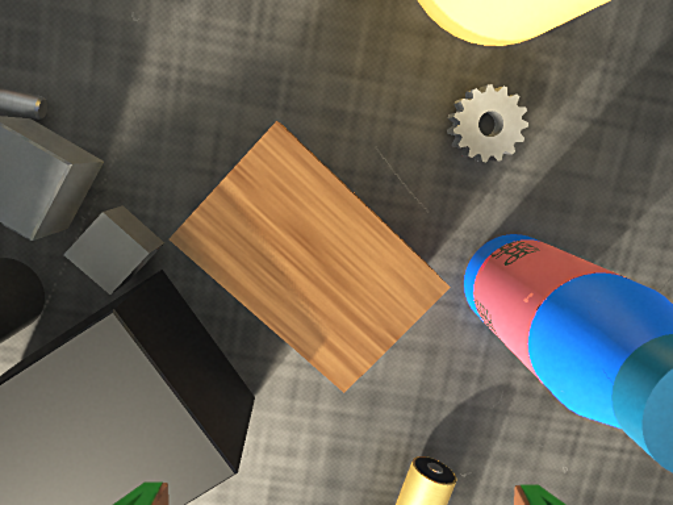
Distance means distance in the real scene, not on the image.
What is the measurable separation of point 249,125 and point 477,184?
0.100 metres

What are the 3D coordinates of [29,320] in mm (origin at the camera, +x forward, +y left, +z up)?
(231, 127, -28)

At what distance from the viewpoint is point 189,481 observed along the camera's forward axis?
0.633 ft

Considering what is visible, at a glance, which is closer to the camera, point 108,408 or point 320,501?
point 108,408

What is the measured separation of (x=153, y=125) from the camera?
229 millimetres

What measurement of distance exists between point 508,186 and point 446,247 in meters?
0.037

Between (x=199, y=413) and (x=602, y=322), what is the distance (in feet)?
0.432

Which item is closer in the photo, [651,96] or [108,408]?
[108,408]

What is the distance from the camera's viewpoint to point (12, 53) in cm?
22.1

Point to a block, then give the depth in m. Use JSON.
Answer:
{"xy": [113, 249], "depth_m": 0.214}

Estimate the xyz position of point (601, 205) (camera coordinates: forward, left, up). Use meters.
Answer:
(0.243, -0.115, 0.020)

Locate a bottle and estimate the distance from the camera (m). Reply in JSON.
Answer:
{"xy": [581, 334], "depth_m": 0.150}

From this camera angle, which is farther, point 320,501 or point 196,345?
point 320,501

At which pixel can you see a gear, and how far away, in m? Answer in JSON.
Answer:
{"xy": [502, 124], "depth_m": 0.224}

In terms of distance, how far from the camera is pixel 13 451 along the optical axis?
188 mm

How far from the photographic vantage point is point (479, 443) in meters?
0.262

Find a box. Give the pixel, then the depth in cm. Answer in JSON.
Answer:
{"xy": [122, 407], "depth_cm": 18.7}

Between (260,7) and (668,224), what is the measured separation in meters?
0.197

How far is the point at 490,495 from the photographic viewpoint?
0.877 feet

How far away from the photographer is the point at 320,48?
225 mm

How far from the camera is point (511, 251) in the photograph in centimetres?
21.7
